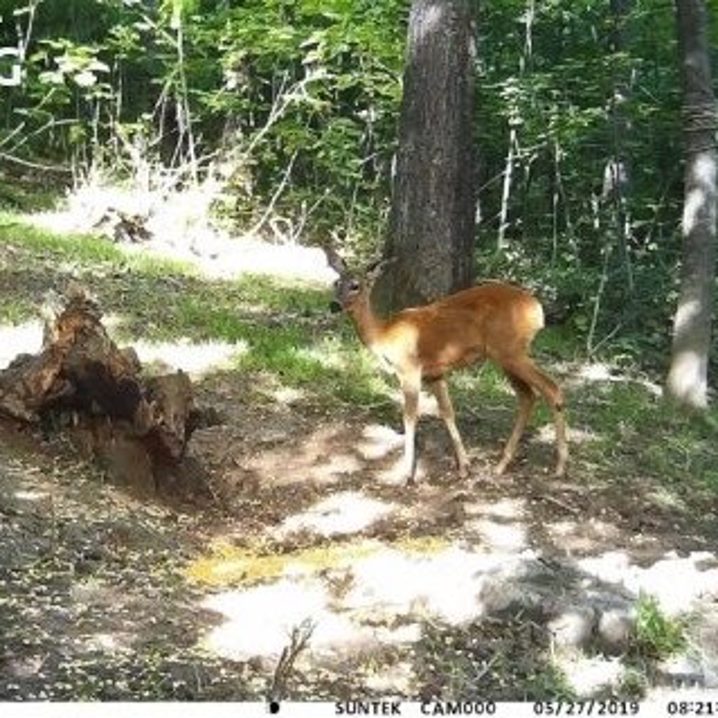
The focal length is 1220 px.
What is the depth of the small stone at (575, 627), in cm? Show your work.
Edge pixels: (547, 624), (596, 624)
Real size ≈ 16.5 cm
Size in the image = 596 − 547 = 49 px
Depth = focal length × real size / size in the image = 1220 × 16.5 / 49 = 410.8 cm
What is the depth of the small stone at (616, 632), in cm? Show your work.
Edge pixels: (616, 608), (616, 650)
Real size ≈ 14.0 cm
Size in the image = 650 − 608 = 42 px
Depth = focal length × real size / size in the image = 1220 × 14.0 / 42 = 406.7 cm
